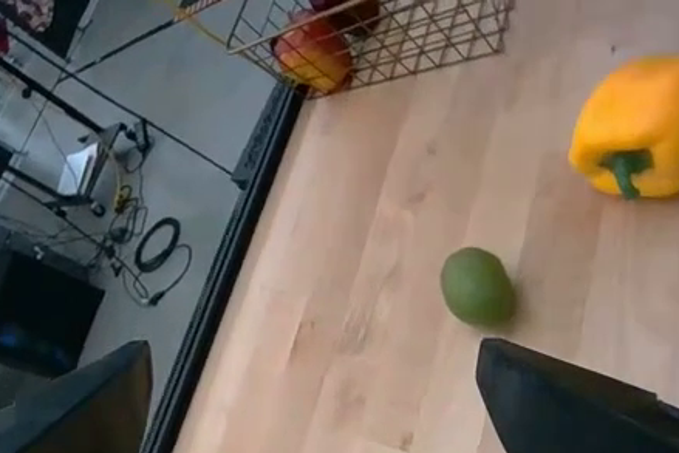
1. Should you shift left or right to be lined up with the smooth green oval fruit?
Relative to the end effector, the smooth green oval fruit falls on the right.
2. Before grasping the yellow pepper, should you move the gripper right?
yes
3. The yellow pepper: how far in front of the fingers, along the direction the hand points (cm)?
Moving straight along its axis, the tool tip reaches the level of the yellow pepper after 20 cm.
